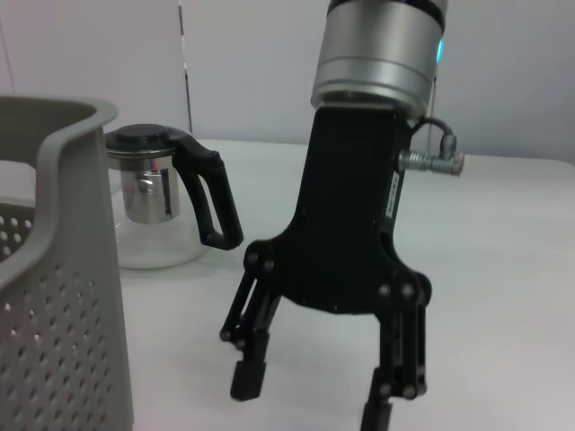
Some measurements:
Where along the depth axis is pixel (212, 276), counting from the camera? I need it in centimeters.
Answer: ~49.5 cm
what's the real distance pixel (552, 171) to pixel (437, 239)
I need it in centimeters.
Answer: ~28.4 cm
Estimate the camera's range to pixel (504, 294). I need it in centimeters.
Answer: ~46.3 cm
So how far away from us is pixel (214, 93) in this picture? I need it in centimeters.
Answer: ~87.0 cm
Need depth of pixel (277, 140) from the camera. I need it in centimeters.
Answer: ~88.4 cm
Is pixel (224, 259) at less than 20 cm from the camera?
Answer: no
